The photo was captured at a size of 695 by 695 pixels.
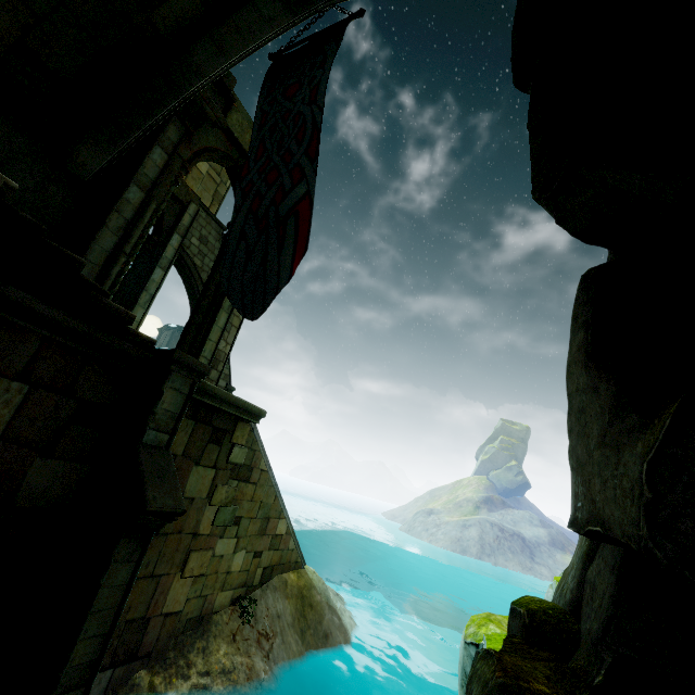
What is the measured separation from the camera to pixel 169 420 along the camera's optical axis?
553 cm

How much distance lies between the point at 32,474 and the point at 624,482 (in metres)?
5.89

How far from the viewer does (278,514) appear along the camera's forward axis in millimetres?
9289

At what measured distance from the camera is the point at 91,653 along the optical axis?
4.30m

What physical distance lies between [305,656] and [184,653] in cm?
321

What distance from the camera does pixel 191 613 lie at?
22.7 feet

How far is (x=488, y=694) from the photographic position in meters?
1.58

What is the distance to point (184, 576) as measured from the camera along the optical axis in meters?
6.66

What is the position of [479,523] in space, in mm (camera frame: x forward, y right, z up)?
(43625, 16564, -22153)

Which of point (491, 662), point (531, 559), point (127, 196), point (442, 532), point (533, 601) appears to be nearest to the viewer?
point (491, 662)

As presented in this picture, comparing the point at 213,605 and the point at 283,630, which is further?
the point at 283,630

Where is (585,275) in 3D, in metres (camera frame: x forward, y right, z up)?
(2.12, 1.45, 0.44)

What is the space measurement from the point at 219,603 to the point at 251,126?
1256cm

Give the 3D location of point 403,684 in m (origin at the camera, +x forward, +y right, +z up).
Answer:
(9.41, 1.52, -9.13)

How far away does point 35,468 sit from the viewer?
4328 millimetres

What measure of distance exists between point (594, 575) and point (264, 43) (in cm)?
919

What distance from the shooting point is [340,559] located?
45062 millimetres

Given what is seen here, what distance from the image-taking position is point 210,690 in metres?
6.27

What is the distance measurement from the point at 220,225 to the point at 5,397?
12109mm

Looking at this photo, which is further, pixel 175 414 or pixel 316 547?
pixel 316 547

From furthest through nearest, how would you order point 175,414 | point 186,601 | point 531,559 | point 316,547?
point 316,547
point 531,559
point 186,601
point 175,414

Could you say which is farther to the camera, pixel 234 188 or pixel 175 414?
pixel 234 188

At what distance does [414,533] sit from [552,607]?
5034cm
